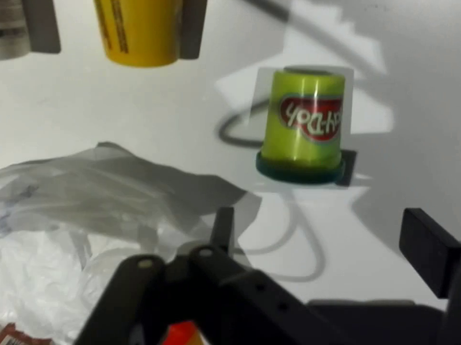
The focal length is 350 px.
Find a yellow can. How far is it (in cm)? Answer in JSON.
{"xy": [139, 23], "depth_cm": 15.7}
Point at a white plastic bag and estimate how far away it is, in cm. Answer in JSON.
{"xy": [50, 219], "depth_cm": 18.2}
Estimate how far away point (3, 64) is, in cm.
21.3
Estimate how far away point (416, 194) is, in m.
0.24
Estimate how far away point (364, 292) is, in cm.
28.4
